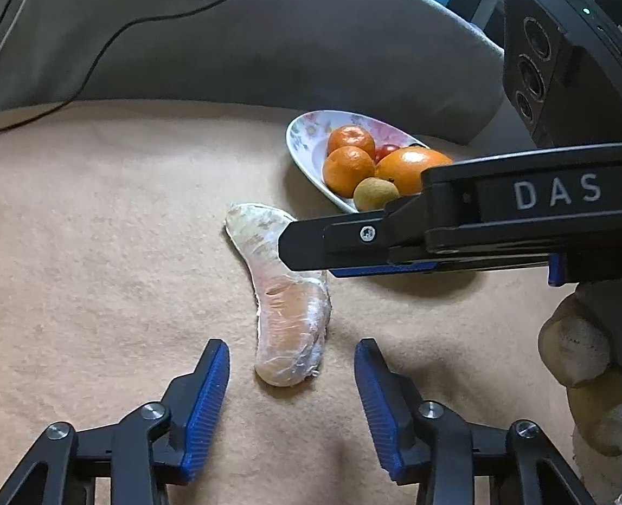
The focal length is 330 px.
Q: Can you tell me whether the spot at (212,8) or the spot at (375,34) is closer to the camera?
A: The spot at (212,8).
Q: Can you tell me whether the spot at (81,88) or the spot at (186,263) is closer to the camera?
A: The spot at (186,263).
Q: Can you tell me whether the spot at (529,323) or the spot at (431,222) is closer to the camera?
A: The spot at (431,222).
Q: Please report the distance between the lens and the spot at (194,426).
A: 72 mm.
